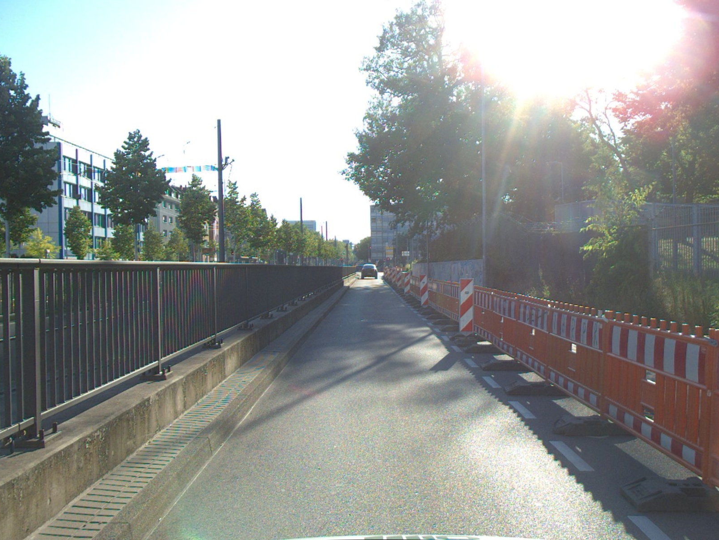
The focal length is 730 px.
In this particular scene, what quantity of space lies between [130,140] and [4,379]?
2519 cm

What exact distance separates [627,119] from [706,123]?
3.81 metres

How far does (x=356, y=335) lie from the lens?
54.3 ft

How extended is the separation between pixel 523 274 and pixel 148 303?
25086 millimetres

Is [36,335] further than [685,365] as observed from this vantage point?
No

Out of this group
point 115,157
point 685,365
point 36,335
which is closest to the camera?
point 36,335

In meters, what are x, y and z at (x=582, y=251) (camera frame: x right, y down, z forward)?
(5.54, -0.45, 17.87)

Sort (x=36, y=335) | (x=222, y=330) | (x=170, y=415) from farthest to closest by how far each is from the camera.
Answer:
(x=222, y=330) → (x=170, y=415) → (x=36, y=335)

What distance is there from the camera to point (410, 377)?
10360 millimetres

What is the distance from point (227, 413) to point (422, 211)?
4730 cm

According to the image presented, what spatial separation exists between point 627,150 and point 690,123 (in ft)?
11.2

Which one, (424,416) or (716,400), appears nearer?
(716,400)

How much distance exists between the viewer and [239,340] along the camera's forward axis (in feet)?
33.1

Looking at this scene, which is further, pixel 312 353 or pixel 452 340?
pixel 452 340

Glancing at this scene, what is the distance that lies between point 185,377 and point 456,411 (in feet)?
9.69

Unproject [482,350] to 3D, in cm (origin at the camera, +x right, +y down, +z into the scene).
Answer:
(226, 142, 1331)

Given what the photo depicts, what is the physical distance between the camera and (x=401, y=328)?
722 inches

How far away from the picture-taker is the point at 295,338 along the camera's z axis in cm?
1432

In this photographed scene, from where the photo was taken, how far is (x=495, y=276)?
96.9 feet

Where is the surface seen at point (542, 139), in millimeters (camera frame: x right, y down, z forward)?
(16491, -11171, 64789)

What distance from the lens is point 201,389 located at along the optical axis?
747 cm

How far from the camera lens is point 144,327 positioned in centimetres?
627

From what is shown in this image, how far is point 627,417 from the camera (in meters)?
6.49
